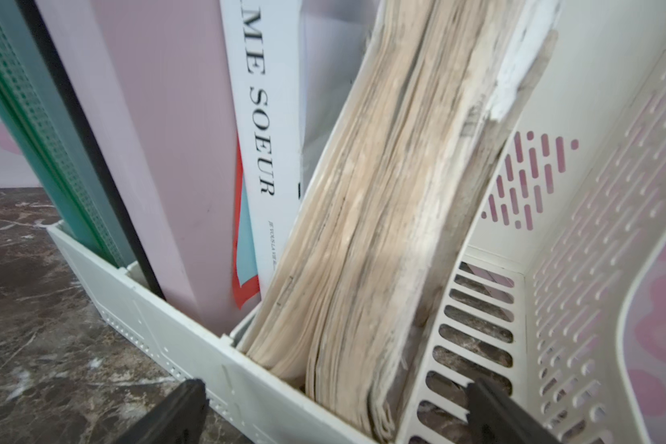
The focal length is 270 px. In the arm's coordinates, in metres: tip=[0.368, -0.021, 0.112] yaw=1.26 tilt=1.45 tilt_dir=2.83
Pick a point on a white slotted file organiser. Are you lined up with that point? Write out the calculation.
White slotted file organiser: at (542, 285)
Spot straight below the gripper: (331, 414)
Error right in the image ≈ 0.189 m
Error up in the image ≈ 0.131 m
Image right, in the arm's axes = (cos(yaw), sin(yaw)) = (cos(1.26), sin(1.26)) = (0.306, 0.952)
Image up, in the arm's axes = (-sin(yaw), cos(yaw)) = (-0.952, 0.306)
Move = error right * image right + error up * image up = 0.189 * (0.306, 0.952) + 0.131 * (-0.952, 0.306) = (-0.067, 0.220) m
New position = tip + move = (0.368, -0.021) + (-0.067, 0.220) = (0.301, 0.199) m
Distance to move = sqrt((-0.067)^2 + 0.220^2) = 0.230 m
Lined up (within 0.02 m)? 0.230 >= 0.02, so no
